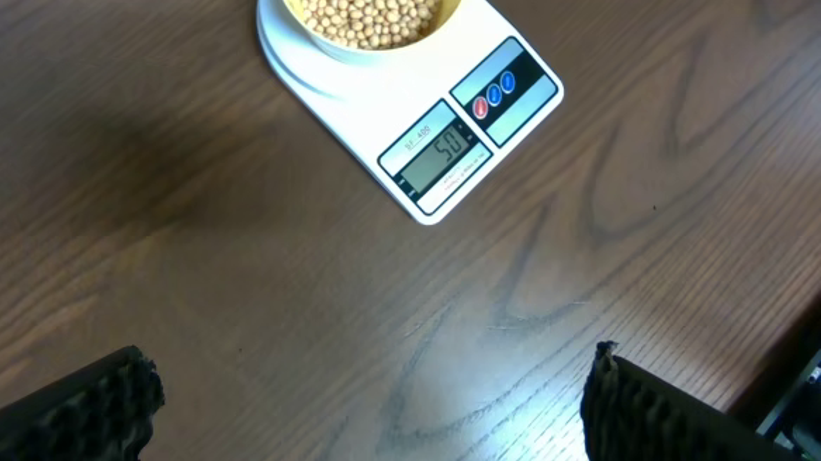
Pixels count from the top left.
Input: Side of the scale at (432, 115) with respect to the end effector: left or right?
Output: right
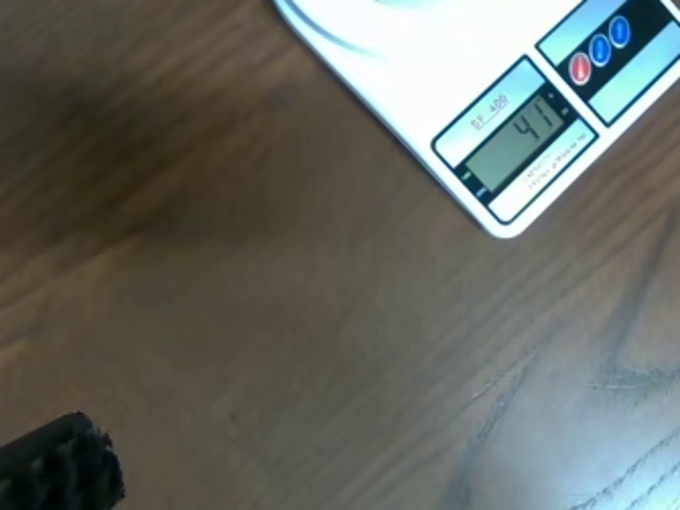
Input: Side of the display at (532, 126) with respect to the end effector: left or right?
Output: right
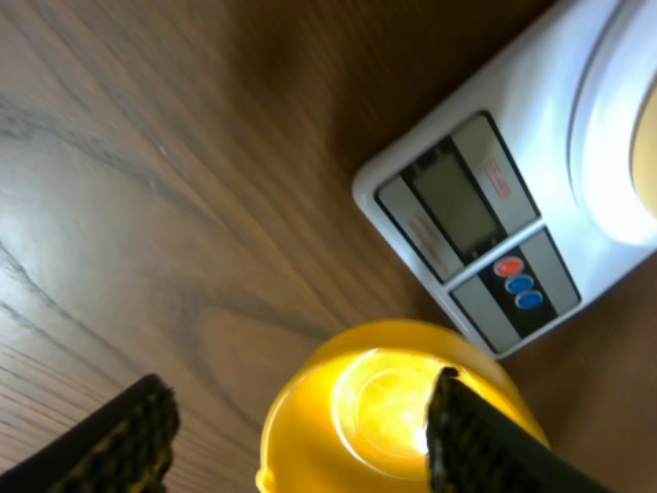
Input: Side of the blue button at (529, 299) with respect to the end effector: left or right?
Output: right
